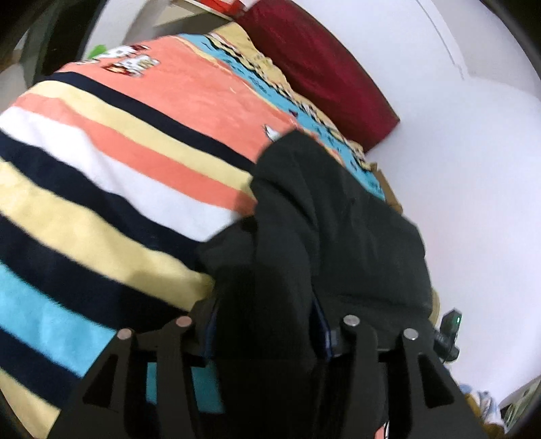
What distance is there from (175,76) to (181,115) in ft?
0.53

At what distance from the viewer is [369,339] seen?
6.3cm

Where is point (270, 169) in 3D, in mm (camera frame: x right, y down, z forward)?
(3, -45, 155)

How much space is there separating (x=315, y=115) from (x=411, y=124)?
90.5 cm

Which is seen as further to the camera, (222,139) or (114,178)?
(222,139)

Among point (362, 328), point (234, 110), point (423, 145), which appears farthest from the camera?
point (423, 145)

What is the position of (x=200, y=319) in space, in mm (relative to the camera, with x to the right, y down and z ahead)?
(-29, 39, 80)

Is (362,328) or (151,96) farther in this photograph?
(151,96)

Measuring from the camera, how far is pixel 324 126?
1.10m

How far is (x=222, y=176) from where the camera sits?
24.4cm

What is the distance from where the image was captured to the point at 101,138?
0.14m

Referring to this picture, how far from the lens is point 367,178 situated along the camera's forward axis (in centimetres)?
119.6

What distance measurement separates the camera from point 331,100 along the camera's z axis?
1189 millimetres

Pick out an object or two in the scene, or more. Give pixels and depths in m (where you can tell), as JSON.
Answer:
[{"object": "black garment", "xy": [324, 215]}, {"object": "red pillow", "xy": [314, 64], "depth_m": 1.002}, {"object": "striped blanket", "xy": [101, 161], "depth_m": 0.134}]

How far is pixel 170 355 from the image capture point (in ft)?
0.18

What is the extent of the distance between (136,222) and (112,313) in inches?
2.89

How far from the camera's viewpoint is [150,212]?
154mm

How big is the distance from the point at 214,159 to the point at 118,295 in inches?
7.70
